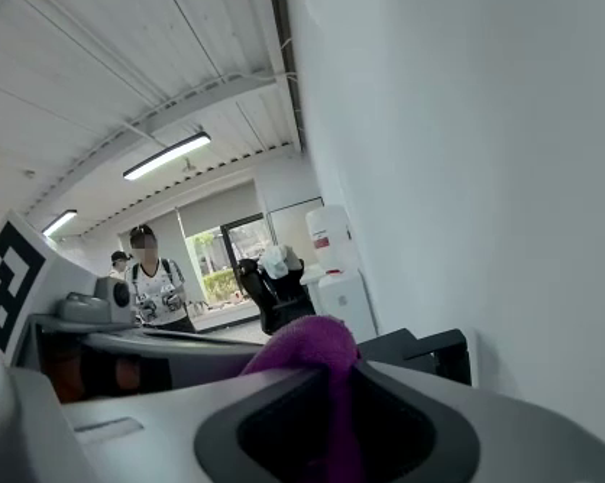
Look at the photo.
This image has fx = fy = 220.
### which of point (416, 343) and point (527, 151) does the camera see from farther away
For point (416, 343) versus point (527, 151), the deeper object is point (416, 343).

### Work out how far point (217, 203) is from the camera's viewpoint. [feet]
The camera is separated from point (217, 203) by 15.0 feet.

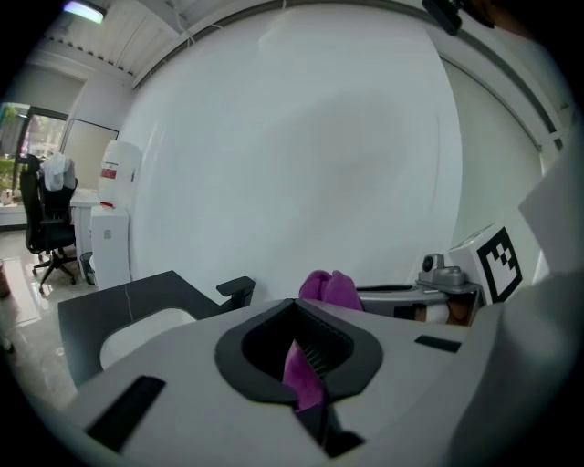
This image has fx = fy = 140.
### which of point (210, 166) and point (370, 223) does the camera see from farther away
For point (210, 166) versus point (370, 223), the deeper object is point (210, 166).

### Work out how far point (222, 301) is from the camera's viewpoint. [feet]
The camera is separated from point (222, 301) by 1.5 feet.

